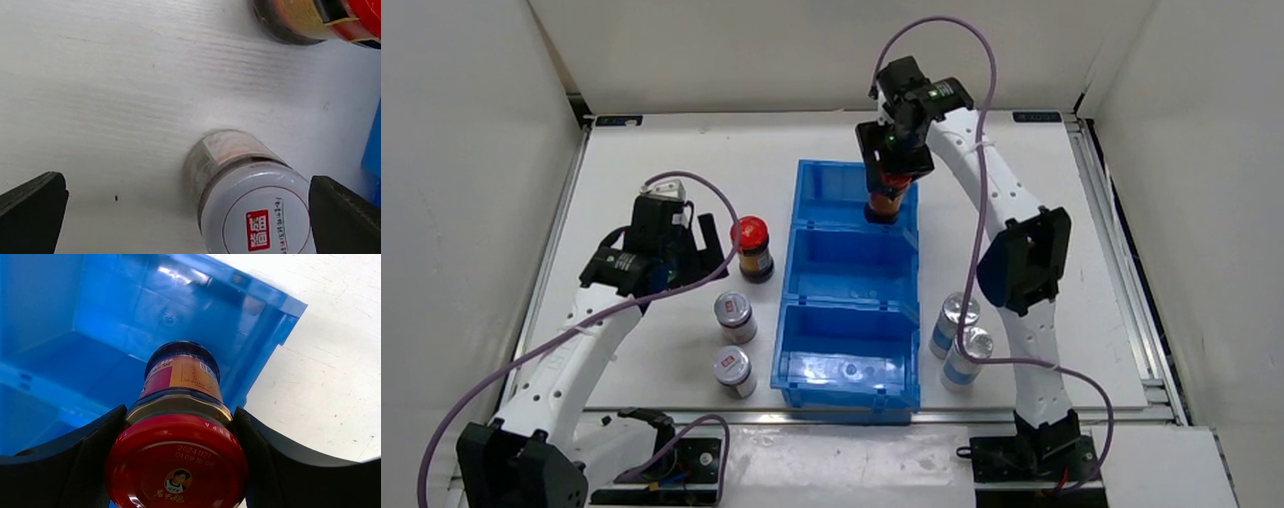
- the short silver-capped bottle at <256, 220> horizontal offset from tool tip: 3.2 cm to the right.
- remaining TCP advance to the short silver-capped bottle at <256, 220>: 2.0 cm.
